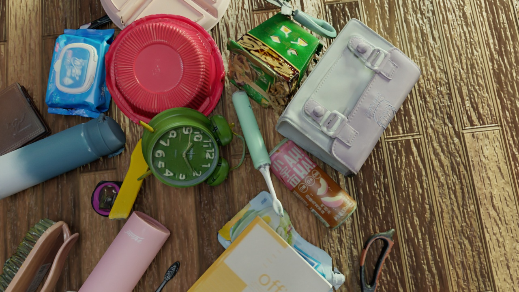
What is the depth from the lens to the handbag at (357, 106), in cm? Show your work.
Edges: (386, 40), (311, 154)
Real span parallel to the image plane ≈ 20.8 cm
Span in the image = √((386 - 311)² + (154 - 40)²) = 136 px
Focal length ≈ 370 px
Depth = focal length · real span / span in the image = 370 · 20.8 / 136 = 56.6 cm
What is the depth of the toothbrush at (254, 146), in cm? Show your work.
Edges: (237, 91), (281, 216)
Real span parallel to the image plane ≈ 19.7 cm
Span in the image = √((281 - 237)² + (216 - 91)²) = 133 px
Depth = focal length · real span / span in the image = 370 · 19.7 / 133 = 54.8 cm
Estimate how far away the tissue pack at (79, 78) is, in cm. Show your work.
Edges: (79, 29), (80, 116)
Real span parallel to the image plane ≈ 14.4 cm
Span in the image = √((80 - 79)² + (116 - 29)²) = 87 px
Depth = focal length · real span / span in the image = 370 · 14.4 / 87 = 61.2 cm
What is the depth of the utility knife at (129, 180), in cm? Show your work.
Edges: (141, 139), (110, 219)
Real span parallel to the image plane ≈ 13.4 cm
Span in the image = √((141 - 110)² + (219 - 139)²) = 86 px
Depth = focal length · real span / span in the image = 370 · 13.4 / 86 = 57.7 cm
